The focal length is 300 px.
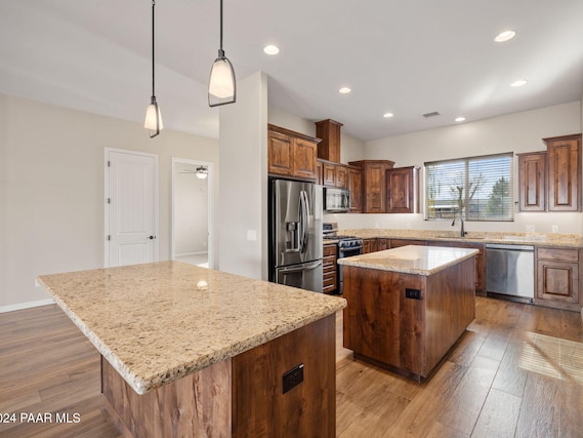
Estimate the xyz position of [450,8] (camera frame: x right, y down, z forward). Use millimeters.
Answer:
(1263, -1664, 2279)

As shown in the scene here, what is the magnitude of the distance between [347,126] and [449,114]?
1.73 meters

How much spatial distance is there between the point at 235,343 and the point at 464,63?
3631 millimetres

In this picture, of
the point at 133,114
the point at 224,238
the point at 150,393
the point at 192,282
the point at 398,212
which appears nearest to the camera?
the point at 150,393

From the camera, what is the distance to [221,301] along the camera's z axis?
1.34 meters

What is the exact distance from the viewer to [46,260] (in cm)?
433

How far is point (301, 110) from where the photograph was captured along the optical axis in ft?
15.3

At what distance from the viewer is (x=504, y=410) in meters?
1.88

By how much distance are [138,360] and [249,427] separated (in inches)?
17.6

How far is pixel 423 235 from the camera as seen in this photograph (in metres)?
5.47

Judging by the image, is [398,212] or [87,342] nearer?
[87,342]

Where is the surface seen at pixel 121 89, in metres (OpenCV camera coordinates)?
(-2.18, -1.66, 3.93)

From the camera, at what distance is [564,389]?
207 cm

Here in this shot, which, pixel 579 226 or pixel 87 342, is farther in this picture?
pixel 579 226

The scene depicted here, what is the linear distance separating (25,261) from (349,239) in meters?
4.62

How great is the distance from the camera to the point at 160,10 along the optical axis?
7.95 feet

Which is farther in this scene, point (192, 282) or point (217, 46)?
point (217, 46)

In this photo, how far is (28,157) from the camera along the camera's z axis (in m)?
4.20

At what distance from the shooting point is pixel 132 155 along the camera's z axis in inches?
201

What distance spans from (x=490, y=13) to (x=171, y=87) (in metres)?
3.52

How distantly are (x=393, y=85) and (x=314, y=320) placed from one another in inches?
138

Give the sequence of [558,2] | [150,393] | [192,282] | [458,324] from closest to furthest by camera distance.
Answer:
[150,393] → [192,282] → [558,2] → [458,324]

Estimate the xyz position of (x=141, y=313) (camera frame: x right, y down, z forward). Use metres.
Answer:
(-0.58, 0.37, 1.19)
